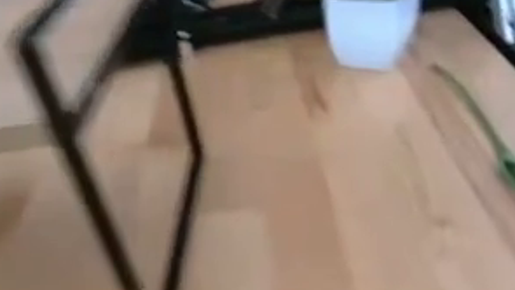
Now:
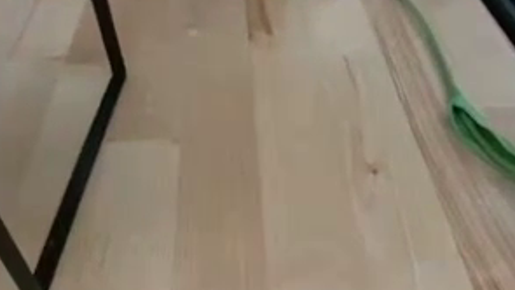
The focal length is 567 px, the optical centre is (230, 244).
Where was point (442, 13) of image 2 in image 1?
[480, 80]
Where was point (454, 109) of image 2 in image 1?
[506, 164]
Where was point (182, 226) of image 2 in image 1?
[277, 282]
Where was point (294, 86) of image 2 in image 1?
[356, 154]
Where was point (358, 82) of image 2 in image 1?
[414, 147]
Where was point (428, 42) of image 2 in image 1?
[471, 107]
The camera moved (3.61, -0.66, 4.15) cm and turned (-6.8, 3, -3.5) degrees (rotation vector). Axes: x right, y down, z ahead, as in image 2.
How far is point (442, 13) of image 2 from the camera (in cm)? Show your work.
Same point in image 1: (480, 80)
Lens distortion: small
Without the rotation = (480, 80) rotated by (6.8, -3, 3.5) degrees = (466, 24)
Disparity in x = 466 - 442 = 24 px
Pixels from centre = 466 - 230 = 236 px
Depth = (focal length * move right - pixels from centre * move ahead) / disparity = (567 * 3.61 - 236 * 4.15) / 24 = (2046.87 - 979.4) / 24 = 1067.47 / 24 = 44.5 cm
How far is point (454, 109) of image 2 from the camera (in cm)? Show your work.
Same point in image 1: (506, 164)
Lens distortion: small
Without the rotation = (506, 164) rotated by (6.8, -3, 3.5) degrees = (482, 113)
Disparity in x = 482 - 454 = 28 px
Pixels from centre = 482 - 230 = 252 px
Depth = (focal length * move right - pixels from centre * move ahead) / disparity = (567 * 3.61 - 252 * 4.15) / 28 = (2046.87 - 1045.8) / 28 = 1001.07 / 28 = 35.8 cm
